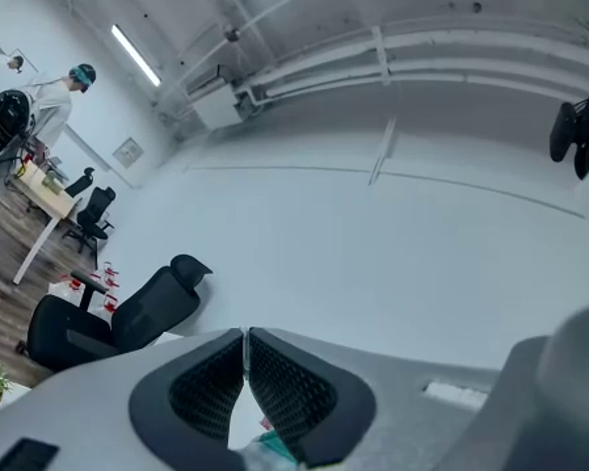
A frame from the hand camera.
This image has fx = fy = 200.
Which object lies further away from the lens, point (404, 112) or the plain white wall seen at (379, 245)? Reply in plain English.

Point (404, 112).

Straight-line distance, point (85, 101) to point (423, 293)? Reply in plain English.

Around 5.35 metres, point to point.

